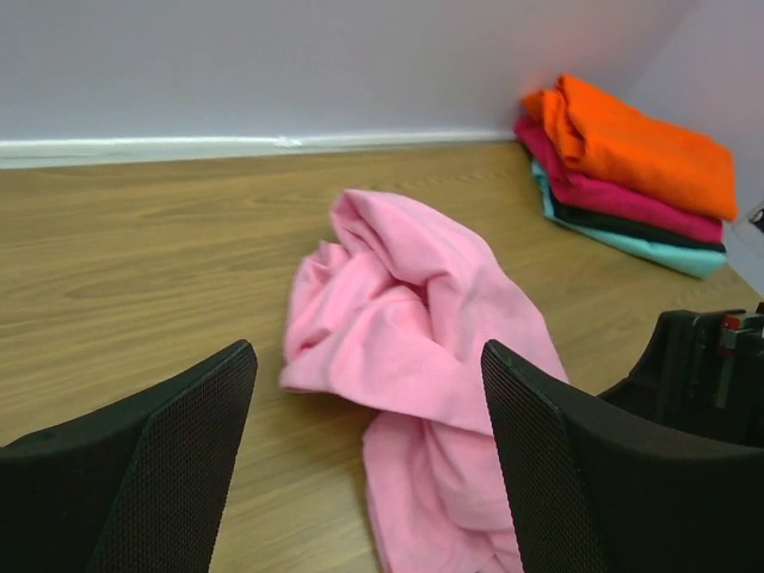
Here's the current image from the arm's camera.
forward reach from the gripper tips to the pink cloth at <396, 307> (cm): 11
jaw tip to the white strip distance (cm): 40
